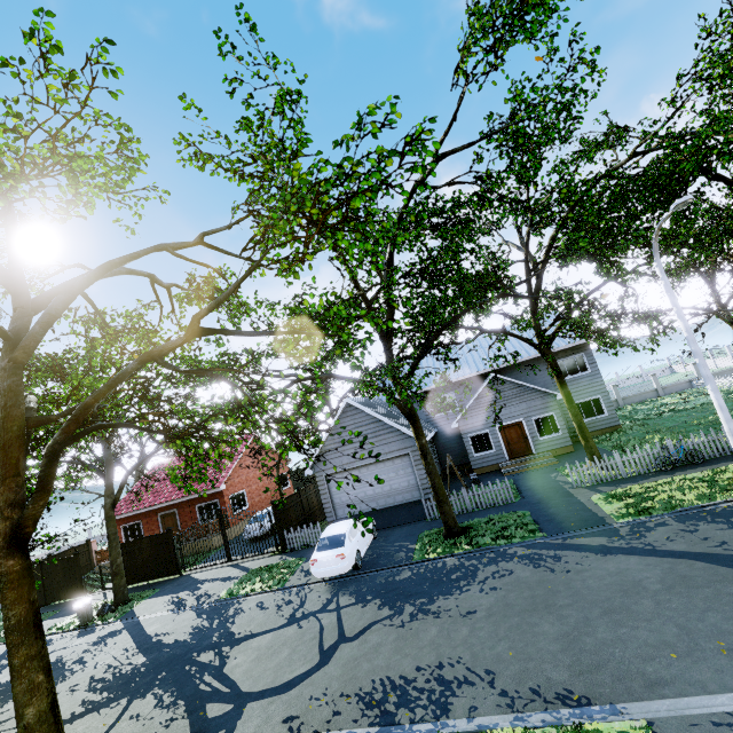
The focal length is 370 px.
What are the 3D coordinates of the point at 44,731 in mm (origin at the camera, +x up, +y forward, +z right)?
(-5960, 5988, -5268)

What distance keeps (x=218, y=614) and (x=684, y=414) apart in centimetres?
2785

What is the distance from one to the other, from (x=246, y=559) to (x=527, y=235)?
2123cm

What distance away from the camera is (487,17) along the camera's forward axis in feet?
26.0

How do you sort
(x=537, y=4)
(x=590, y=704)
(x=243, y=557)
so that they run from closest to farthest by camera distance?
(x=590, y=704), (x=537, y=4), (x=243, y=557)

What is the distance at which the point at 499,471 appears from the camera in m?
22.5

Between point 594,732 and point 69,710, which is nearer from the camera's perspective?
point 594,732

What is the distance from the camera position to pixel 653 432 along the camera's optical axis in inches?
809

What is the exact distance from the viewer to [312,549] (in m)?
18.0

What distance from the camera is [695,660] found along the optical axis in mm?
5965

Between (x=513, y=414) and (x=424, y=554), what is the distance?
40.6ft

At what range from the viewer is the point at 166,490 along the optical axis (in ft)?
91.8

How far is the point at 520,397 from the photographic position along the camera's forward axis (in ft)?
75.1

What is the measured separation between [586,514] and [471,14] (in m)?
14.6

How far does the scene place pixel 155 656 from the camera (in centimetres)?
1164

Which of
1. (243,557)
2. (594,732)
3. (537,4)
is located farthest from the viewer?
(243,557)

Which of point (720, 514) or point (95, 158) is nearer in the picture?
point (95, 158)

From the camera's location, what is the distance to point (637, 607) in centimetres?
756

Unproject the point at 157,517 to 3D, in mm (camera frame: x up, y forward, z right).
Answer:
(-11294, 27484, -15675)

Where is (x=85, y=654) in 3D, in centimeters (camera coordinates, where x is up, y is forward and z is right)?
(-1059, 1347, -1033)

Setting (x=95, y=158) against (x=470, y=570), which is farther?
(x=470, y=570)

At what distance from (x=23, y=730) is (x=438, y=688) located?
697cm

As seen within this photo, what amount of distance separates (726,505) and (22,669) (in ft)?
55.6
